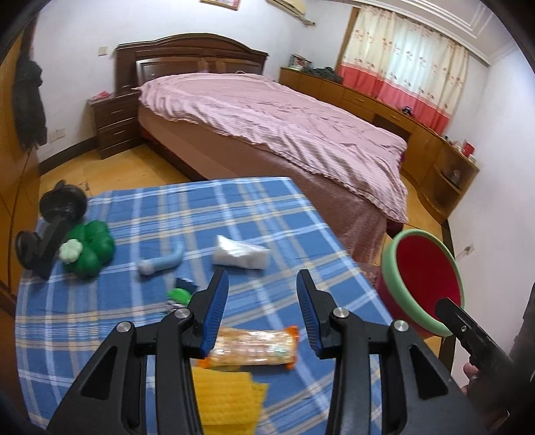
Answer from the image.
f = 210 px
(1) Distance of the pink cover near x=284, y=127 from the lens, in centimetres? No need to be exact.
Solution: Roughly 86 centimetres from the viewpoint.
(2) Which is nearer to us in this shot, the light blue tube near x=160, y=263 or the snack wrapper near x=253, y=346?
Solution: Pretty sure it's the snack wrapper.
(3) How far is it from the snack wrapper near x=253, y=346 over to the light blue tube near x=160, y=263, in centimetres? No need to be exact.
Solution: Somewhere around 15 centimetres.
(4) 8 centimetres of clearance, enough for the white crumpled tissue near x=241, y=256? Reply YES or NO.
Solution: YES.
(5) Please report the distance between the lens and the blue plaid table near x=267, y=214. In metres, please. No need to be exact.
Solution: I'd say 0.36 metres.
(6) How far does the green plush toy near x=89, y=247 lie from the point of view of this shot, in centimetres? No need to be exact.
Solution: Close to 20 centimetres.
